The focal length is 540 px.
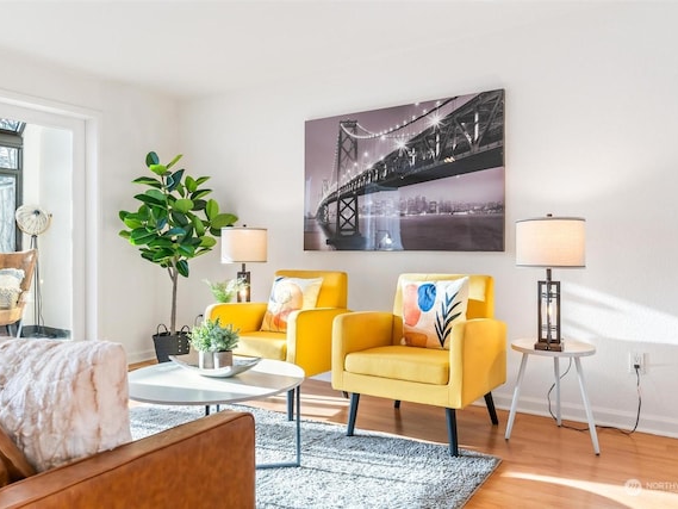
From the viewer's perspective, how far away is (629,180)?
3.07 m

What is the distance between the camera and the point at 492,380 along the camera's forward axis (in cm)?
289

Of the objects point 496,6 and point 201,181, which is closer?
point 496,6

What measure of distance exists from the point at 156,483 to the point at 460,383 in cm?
171

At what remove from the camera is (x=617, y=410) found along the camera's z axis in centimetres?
310

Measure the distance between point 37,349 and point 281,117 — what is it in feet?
11.9

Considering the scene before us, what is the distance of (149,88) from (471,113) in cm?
284

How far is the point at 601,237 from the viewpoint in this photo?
10.4ft

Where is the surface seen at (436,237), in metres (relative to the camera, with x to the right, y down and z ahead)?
(0.66, -0.11, 3.67)

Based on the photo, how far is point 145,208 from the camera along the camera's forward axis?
4443 millimetres

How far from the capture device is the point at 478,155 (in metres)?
3.52

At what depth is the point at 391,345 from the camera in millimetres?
3282

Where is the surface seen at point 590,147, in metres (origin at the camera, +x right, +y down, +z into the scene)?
(1.46, -0.62, 3.19)

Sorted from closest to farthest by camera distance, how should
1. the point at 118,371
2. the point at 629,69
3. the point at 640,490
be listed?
the point at 118,371 < the point at 640,490 < the point at 629,69

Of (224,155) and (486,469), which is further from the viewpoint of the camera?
(224,155)

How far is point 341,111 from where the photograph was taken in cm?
415

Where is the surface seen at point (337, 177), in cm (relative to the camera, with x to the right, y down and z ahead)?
(-1, -59, 412)

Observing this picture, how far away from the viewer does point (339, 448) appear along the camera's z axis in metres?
2.67

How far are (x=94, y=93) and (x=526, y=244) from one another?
142 inches

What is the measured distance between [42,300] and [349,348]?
271cm

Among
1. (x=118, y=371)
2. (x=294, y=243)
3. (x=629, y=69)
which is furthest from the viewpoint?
(x=294, y=243)

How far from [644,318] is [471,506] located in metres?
1.63

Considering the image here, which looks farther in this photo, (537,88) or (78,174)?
(78,174)
